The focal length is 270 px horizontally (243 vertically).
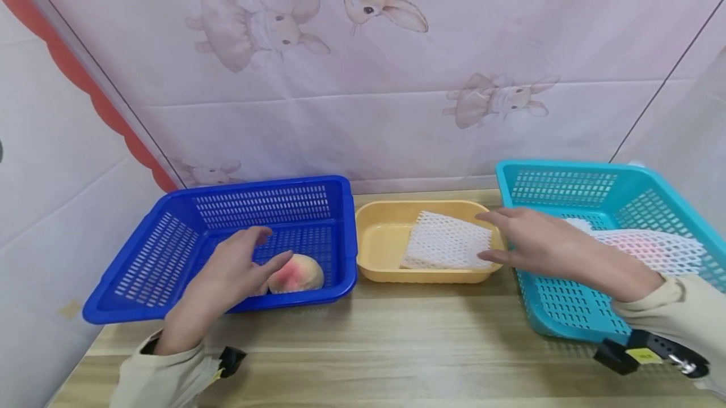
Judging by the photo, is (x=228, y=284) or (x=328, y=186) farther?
(x=328, y=186)

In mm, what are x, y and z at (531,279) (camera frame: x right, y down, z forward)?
(198, 101, 330)

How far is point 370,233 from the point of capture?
0.520m

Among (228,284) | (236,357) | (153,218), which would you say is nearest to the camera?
(228,284)

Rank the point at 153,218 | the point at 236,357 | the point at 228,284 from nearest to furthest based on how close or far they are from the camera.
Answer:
the point at 228,284, the point at 236,357, the point at 153,218

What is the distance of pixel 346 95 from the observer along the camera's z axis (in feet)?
1.532

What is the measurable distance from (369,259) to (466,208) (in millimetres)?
219

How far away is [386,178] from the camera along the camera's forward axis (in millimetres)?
603

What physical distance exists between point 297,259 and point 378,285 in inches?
5.68

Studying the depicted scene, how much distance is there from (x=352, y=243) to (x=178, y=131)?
1.306ft

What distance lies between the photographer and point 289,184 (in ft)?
1.685

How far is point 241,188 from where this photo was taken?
51.8cm

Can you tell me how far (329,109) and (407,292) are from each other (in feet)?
1.217

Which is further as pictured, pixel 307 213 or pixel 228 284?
pixel 307 213

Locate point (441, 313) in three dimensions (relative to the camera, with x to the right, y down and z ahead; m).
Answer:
(0.112, 0.184, 0.416)

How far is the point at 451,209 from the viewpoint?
533mm

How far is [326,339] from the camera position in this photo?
1.280 feet

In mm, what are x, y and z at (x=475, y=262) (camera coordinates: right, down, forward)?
(161, 97, 408)

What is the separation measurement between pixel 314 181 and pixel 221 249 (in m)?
0.241

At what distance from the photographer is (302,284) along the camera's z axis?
0.397 metres

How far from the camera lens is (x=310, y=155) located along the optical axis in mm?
553

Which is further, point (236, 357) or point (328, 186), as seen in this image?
point (328, 186)

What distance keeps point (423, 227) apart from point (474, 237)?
8.4 centimetres
